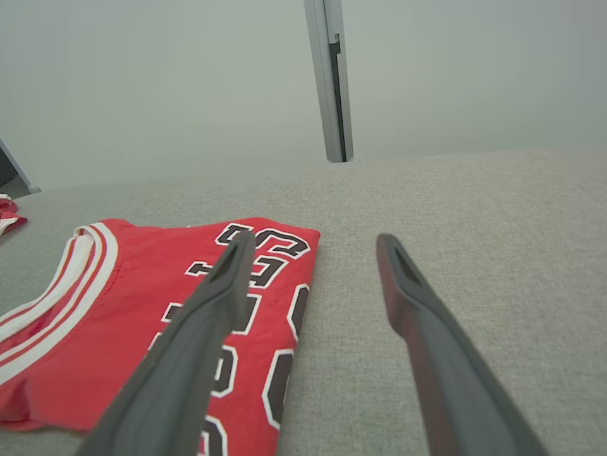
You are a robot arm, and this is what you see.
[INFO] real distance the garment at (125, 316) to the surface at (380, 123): 24in.
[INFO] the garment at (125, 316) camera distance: 8in.
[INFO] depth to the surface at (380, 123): 26in.
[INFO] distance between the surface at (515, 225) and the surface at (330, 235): 6in.
